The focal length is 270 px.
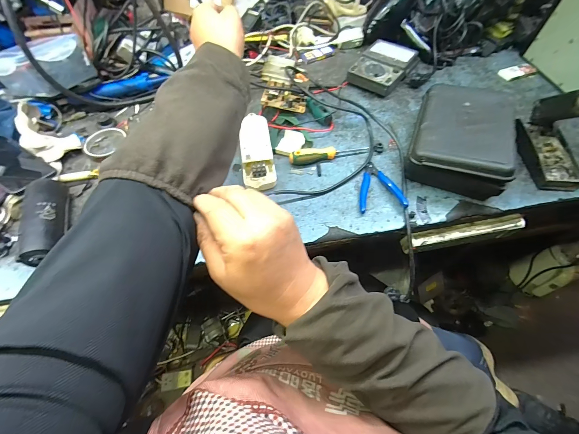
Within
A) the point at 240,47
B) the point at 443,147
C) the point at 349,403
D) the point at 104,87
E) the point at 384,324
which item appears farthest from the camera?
the point at 104,87

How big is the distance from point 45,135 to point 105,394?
2.178 feet

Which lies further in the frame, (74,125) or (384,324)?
(74,125)

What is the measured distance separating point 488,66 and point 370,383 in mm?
859

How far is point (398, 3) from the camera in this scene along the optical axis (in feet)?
2.238

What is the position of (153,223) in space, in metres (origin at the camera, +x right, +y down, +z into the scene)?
(-0.106, 0.005, 0.214)

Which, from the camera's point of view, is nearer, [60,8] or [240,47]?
[240,47]

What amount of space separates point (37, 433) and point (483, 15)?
103.7 centimetres

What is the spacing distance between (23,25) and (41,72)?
0.260 metres

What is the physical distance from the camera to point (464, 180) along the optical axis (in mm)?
477

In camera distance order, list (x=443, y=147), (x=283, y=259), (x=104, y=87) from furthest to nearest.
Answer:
1. (x=104, y=87)
2. (x=443, y=147)
3. (x=283, y=259)

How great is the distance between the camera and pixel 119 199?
0.713ft

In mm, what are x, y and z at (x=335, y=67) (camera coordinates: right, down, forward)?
(121, -397, 729)

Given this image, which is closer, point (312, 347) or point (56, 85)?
point (312, 347)

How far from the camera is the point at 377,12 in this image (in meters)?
0.713

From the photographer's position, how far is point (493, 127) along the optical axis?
0.483 m

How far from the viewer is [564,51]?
642mm

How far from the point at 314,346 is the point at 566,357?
4.634 feet

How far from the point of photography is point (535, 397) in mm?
1057

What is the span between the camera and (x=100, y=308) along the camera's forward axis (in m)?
0.167

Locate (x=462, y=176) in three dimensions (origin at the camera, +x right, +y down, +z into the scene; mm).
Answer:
(299, -70, 474)

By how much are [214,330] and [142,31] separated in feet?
3.260

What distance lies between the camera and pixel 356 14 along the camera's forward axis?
813 mm
